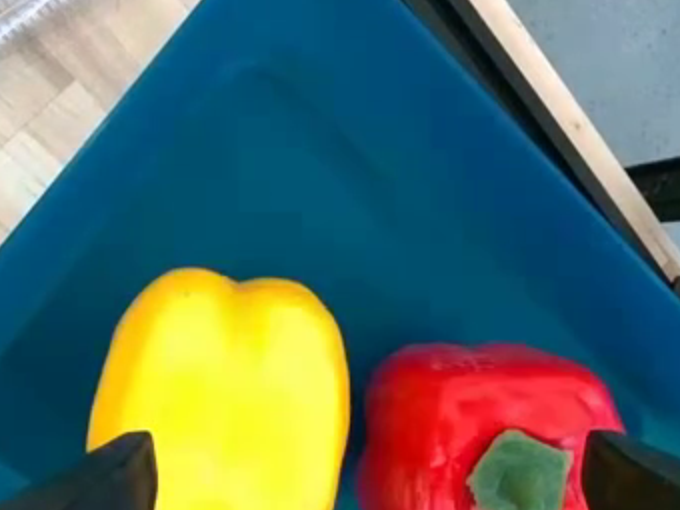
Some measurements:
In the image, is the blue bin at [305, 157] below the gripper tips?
No
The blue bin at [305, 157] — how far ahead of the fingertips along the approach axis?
143mm
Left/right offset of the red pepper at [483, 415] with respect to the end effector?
Right by 38mm
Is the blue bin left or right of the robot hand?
Left
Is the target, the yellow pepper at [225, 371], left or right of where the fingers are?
Left
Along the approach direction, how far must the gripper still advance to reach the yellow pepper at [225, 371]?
50mm
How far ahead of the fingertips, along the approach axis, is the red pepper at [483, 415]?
69mm
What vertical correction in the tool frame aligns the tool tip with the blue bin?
Up by 41mm
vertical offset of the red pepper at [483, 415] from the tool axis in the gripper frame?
Down by 24mm
